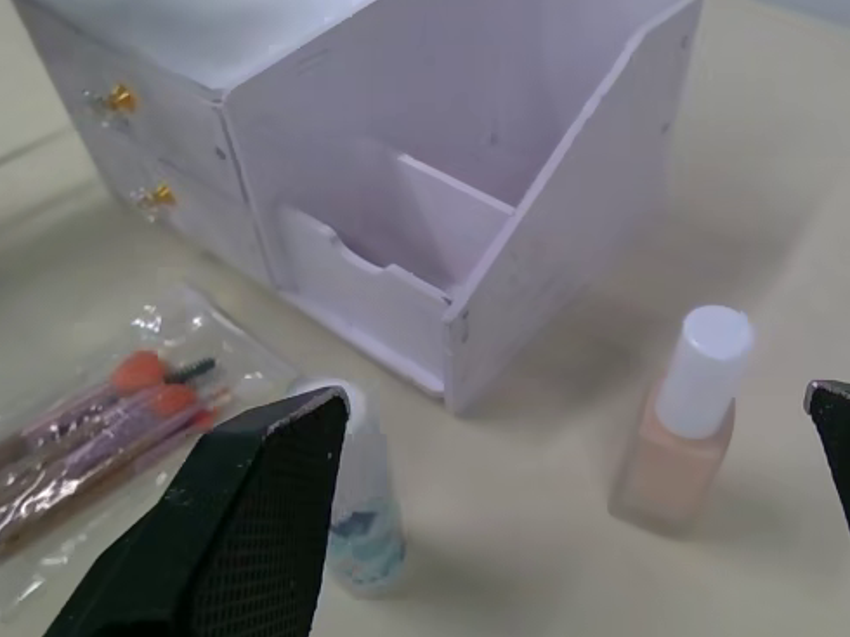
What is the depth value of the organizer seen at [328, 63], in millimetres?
302 mm
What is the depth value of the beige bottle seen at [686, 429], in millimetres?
239 mm
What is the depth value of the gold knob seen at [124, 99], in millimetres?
316 mm
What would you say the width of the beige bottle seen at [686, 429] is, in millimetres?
32 mm
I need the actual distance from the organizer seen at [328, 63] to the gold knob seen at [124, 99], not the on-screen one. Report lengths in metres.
0.101 m
